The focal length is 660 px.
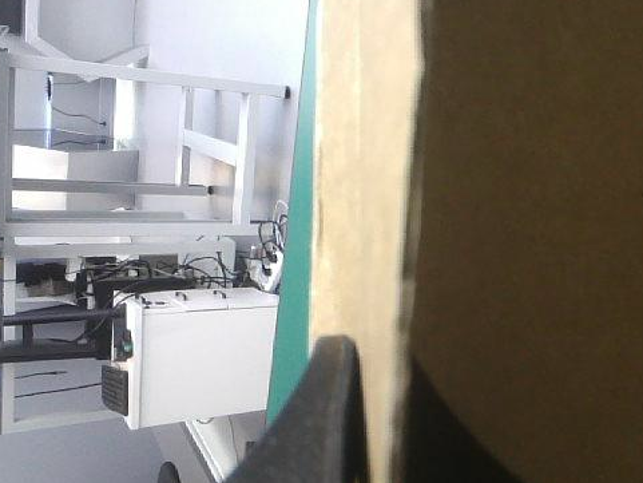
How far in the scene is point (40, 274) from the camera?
263.6 centimetres

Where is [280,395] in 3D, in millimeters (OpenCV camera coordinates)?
(-34, 127, 557)

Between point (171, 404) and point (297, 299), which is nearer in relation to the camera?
point (297, 299)

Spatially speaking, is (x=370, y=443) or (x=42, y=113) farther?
(x=42, y=113)

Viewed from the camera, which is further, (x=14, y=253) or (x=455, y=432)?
(x=14, y=253)

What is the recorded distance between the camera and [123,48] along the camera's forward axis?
3986mm

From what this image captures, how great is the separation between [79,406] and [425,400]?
2.923 metres

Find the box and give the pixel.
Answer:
[578, 189]

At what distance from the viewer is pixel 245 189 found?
248.3 centimetres

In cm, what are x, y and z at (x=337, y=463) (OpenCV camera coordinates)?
(0.2, 2.6, 7.9)

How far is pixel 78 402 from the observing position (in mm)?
2763

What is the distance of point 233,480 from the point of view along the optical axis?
0.076 m

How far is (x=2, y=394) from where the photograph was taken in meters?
2.479

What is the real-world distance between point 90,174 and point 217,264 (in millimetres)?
1169

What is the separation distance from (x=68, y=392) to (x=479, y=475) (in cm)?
290.6

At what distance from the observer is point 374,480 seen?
0.088 meters

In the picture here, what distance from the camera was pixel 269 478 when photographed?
0.076 metres

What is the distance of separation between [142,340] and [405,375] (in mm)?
2279
